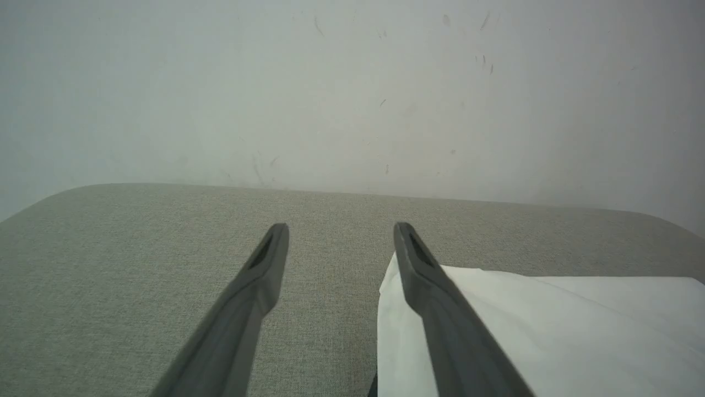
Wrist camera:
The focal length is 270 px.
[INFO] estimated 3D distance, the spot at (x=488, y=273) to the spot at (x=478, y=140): 34 centimetres.
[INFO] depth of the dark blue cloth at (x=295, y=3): Not in this picture.
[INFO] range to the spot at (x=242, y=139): 52 centimetres.
